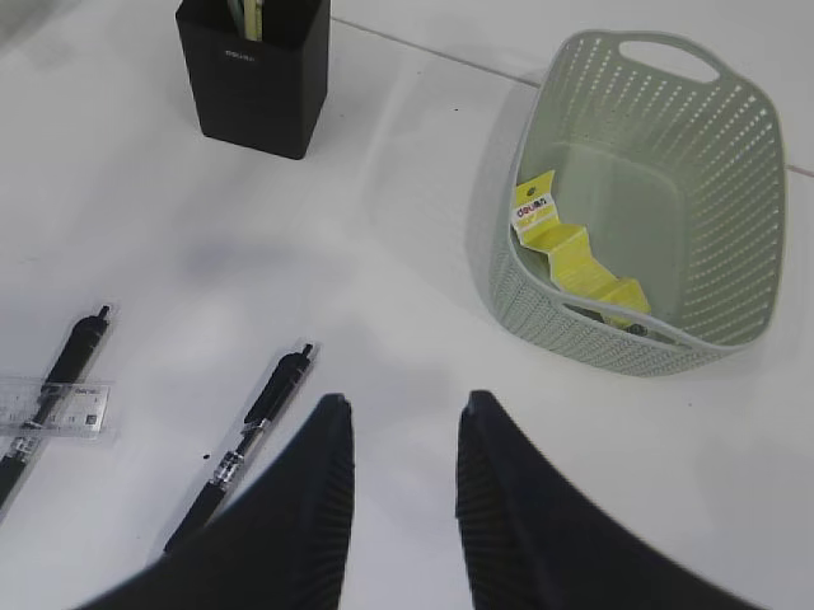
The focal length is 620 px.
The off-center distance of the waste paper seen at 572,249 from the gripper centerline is 120 millimeters to the right.
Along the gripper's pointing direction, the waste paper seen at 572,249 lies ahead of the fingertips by 291 millimeters.
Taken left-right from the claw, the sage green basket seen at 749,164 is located 234 millimeters to the right.
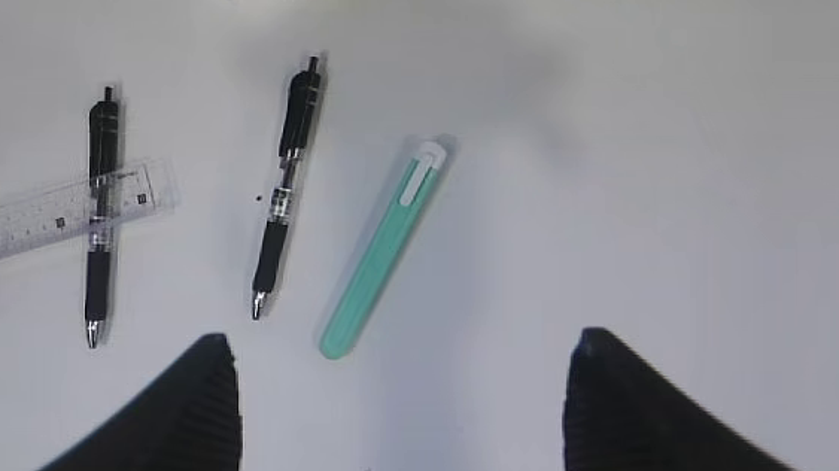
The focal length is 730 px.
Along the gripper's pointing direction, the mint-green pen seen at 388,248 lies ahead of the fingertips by 240 millimeters.
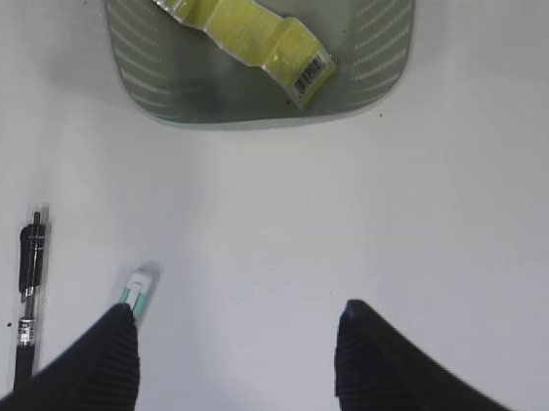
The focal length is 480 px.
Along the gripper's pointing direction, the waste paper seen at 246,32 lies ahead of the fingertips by 239 millimeters.
